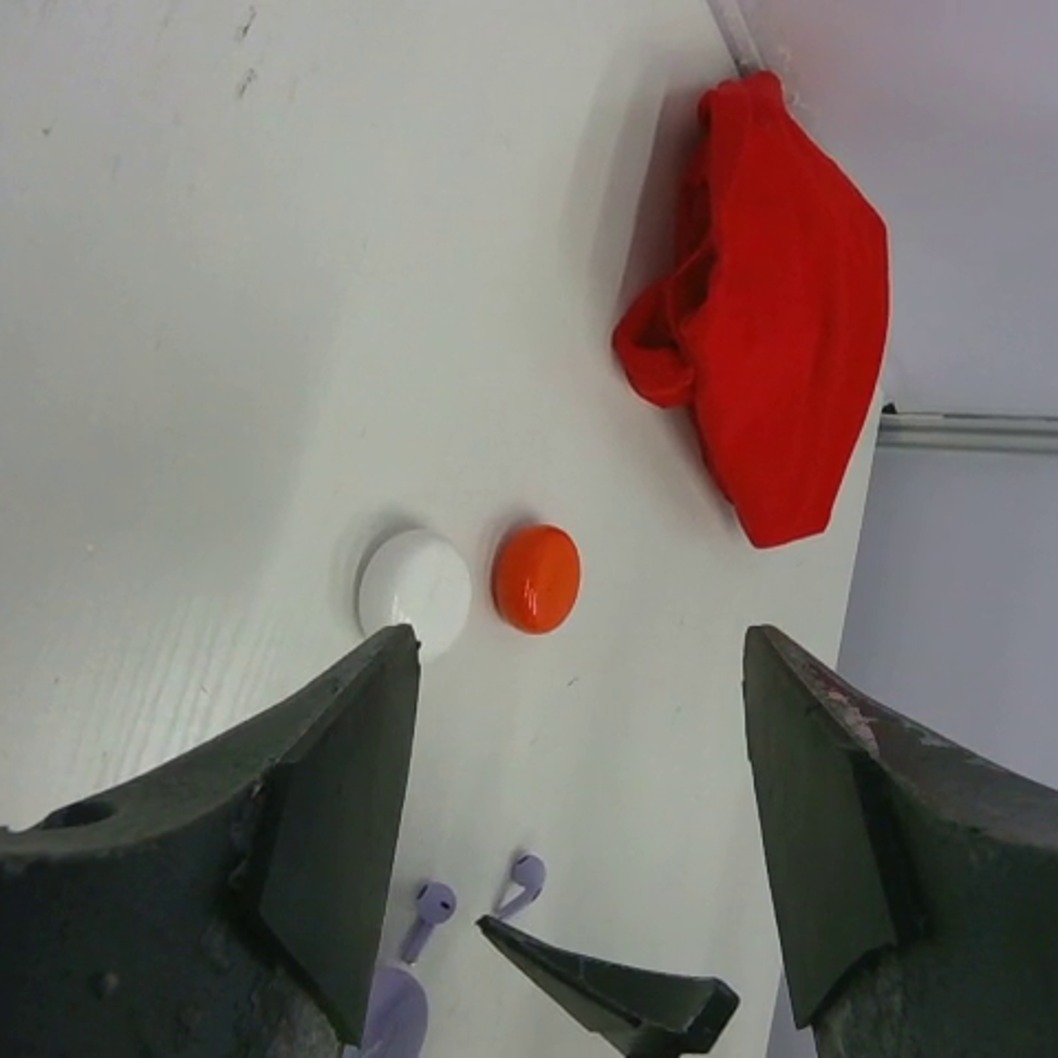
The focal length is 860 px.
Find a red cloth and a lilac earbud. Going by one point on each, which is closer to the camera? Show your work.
Red cloth: at (761, 336), depth: about 44.2 cm
Lilac earbud: at (437, 902), depth: about 34.7 cm
Comparison: 34.7 < 44.2
Closer to the camera: lilac earbud
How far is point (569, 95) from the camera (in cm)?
38.7
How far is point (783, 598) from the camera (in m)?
0.710
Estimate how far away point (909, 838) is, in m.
0.073
